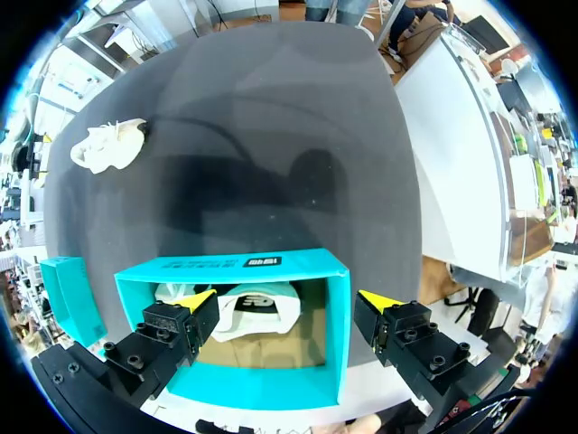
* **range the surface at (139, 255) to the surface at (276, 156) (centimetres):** 39
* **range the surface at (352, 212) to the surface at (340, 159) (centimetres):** 11
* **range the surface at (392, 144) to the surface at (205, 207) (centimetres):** 41
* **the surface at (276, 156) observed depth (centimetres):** 35
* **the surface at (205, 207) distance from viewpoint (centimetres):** 35
